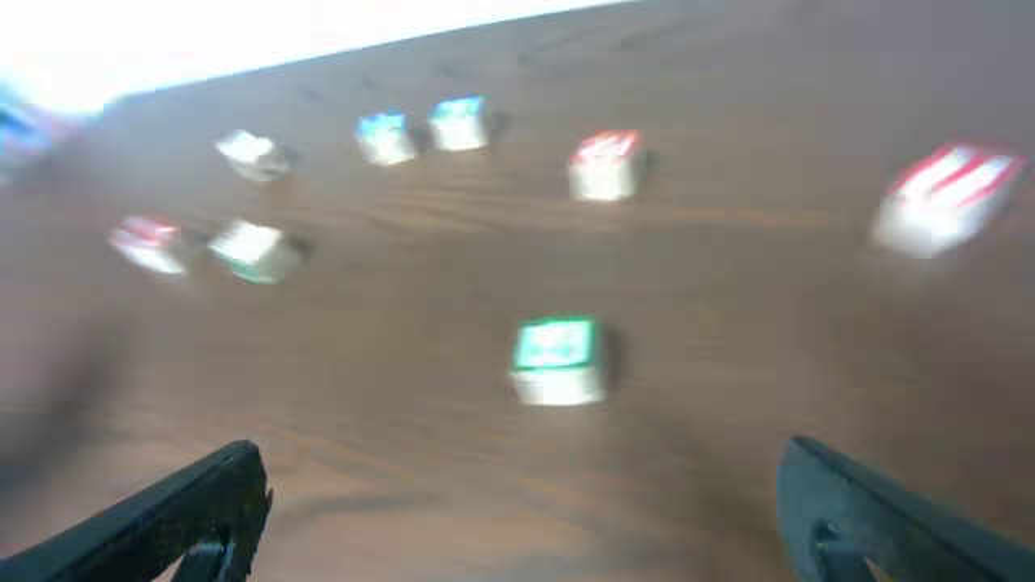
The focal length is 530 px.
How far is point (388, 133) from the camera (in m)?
0.43
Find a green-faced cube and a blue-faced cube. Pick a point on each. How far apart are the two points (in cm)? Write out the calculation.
Green-faced cube: at (253, 248), depth ≈ 37.3 cm
Blue-faced cube: at (382, 130), depth ≈ 43.3 cm
Gap across the image ≈ 12.8 cm
Depth gap = 43.3 - 37.3 = 6.0 cm
Total distance = √(gap across the image² + depth gap²) = √(12.8² + 6.0²) = 14.1 cm
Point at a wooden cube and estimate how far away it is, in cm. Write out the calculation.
Location: (253, 154)
Edges: (231, 133), (277, 179)
Apparent size = √((277 - 231)² + (179 - 133)²) = 65 px
Real size ≈ 6.2 cm
Distance from the camera = focal length × real size / apparent size = 530 × 6.2 / 65 = 50.6 cm
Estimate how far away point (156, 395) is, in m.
0.35
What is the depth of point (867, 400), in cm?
21.4
